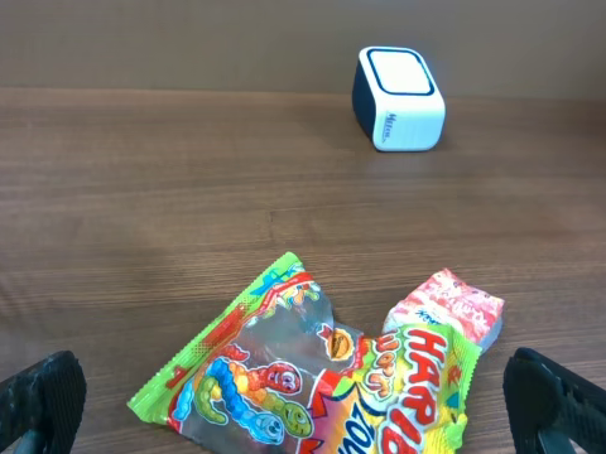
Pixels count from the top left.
point (432, 378) range from camera (m): 0.209
point (125, 197) → point (595, 331) length (m): 0.409
additional distance point (510, 144) beyond point (432, 346) (m): 0.327
dist point (432, 378) to point (585, 212) (m): 0.346
